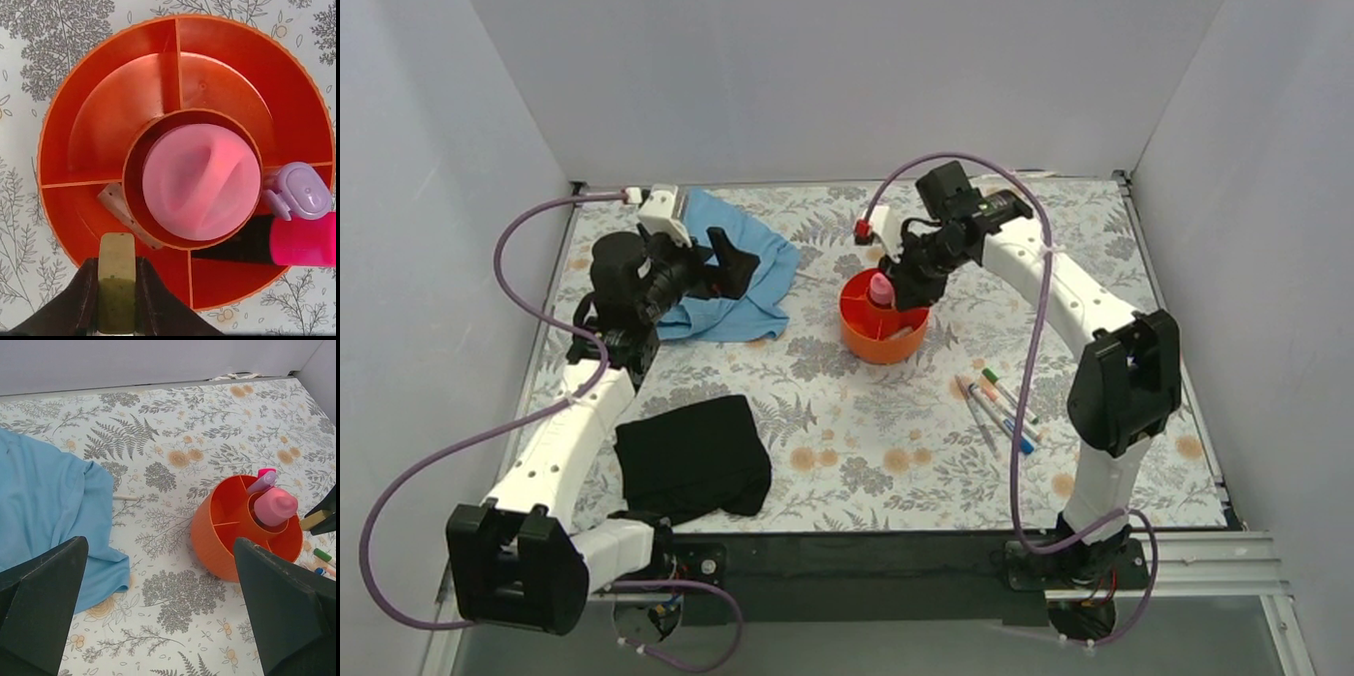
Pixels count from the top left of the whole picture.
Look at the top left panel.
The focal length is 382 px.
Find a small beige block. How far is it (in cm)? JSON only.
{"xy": [116, 281], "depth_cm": 12.0}
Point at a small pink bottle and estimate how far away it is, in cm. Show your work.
Pixel: (199, 182)
Edge pixels: (141, 183), (259, 183)
Size in pixels = 259 − 141 = 118 px
Actual size ≈ 4.1 cm
Distance from the camera = focal length × actual size ÷ size in pixels = 382 × 4.1 ÷ 118 = 13.3 cm
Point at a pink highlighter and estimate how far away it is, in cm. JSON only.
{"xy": [308, 239], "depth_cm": 17.4}
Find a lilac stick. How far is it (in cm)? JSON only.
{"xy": [299, 191], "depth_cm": 14.0}
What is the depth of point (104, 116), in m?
0.254
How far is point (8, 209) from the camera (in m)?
0.294
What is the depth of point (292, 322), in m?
0.308
